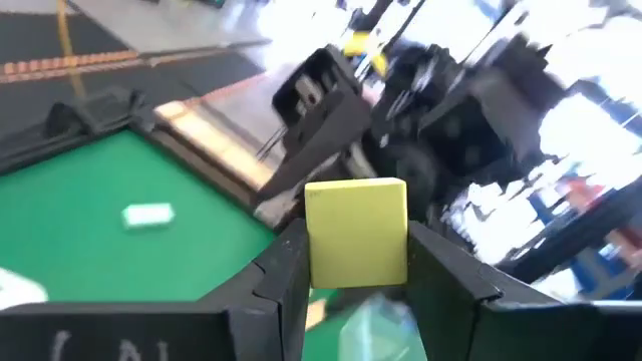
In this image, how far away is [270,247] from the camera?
8.4cm

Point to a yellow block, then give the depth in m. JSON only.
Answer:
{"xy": [357, 233], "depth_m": 0.099}

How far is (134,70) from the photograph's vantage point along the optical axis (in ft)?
7.467

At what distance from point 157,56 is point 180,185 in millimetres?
2504

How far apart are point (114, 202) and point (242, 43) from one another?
3.985m

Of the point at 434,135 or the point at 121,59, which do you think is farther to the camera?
the point at 121,59

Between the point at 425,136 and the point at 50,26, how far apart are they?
2813 mm

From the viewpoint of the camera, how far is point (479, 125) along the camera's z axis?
19.0 cm

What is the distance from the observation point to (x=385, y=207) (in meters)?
0.098

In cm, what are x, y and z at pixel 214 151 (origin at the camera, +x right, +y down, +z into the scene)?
(-23.7, -6.9, 70.2)

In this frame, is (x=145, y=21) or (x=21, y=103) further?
(x=145, y=21)

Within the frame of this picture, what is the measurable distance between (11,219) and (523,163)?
532 millimetres

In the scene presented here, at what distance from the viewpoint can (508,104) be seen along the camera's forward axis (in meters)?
0.202

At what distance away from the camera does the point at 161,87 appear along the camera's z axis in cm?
231.8

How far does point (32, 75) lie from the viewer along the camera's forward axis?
1.706 meters

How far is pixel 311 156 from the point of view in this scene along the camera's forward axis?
0.173 m

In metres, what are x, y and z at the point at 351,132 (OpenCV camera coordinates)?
(0.016, -0.028, 0.182)

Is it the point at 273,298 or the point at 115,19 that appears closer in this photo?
the point at 273,298
